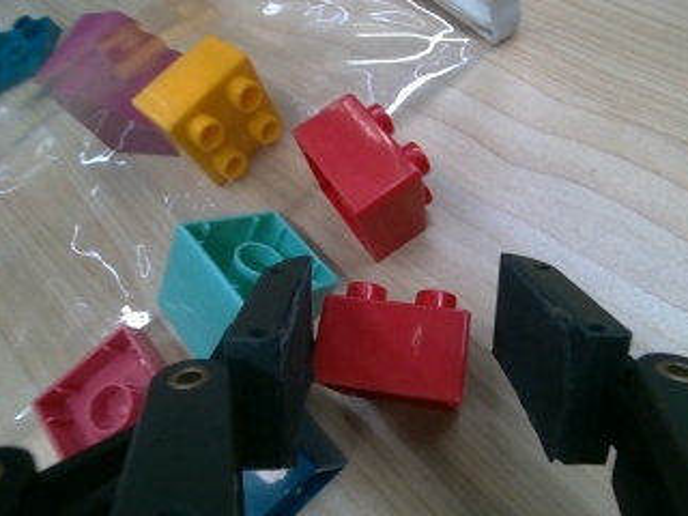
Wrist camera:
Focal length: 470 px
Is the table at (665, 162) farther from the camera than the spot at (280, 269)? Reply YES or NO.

YES

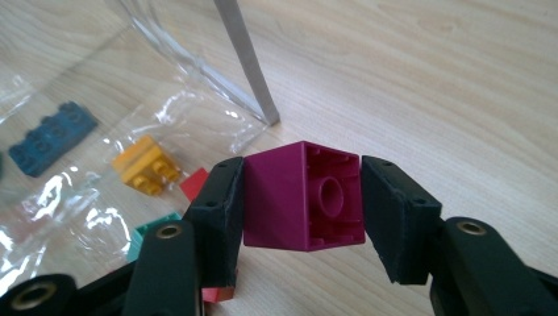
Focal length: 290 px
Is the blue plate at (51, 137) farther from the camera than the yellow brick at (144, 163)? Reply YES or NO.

YES

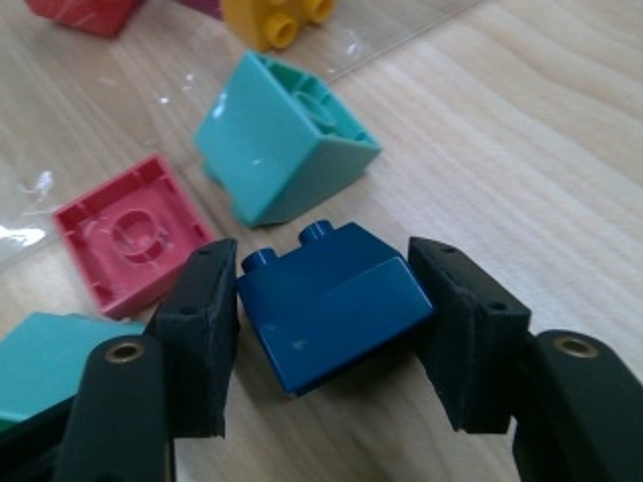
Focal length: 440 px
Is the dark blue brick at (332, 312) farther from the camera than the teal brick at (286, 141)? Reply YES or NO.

NO

